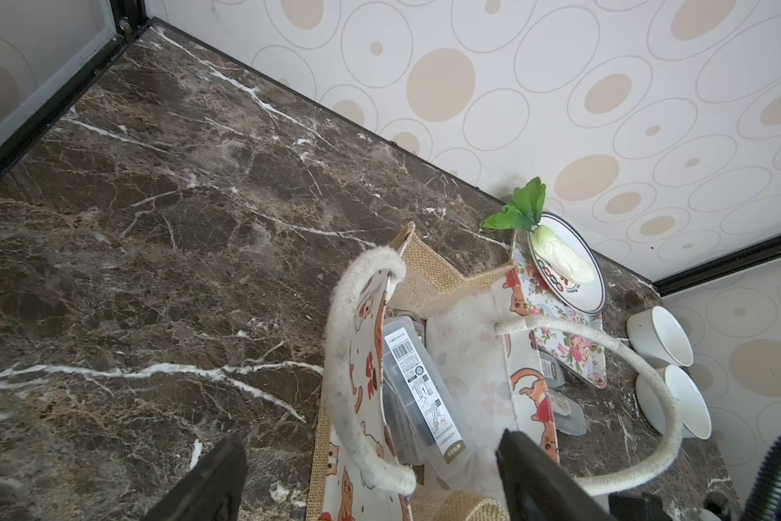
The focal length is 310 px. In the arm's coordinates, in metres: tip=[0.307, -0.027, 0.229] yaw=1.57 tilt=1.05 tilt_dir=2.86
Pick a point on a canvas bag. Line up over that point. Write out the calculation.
Canvas bag: at (362, 513)
Where the gripper would land: (342, 452)
Gap right in the picture ~ 0.062 m
Gap up in the picture ~ -0.032 m
Picture right, in the arm's axes = (cos(yaw), sin(yaw)) = (cos(1.57), sin(1.57)) = (0.001, 1.000)
Picture up, in the arm's axes = (-sin(yaw), cos(yaw)) = (-1.000, 0.001)
Move = gap right * picture right + gap up * picture up = 0.062 * (0.001, 1.000) + (-0.032) * (-1.000, 0.001) = (0.032, 0.062) m
Goal = tip + move = (0.307, -0.027) + (0.032, 0.062) = (0.339, 0.035) m
Length of the move = sqrt(0.032**2 + 0.062**2) = 0.070 m
Lined up to begin with (within 0.02 m)? 0.070 >= 0.02, so no
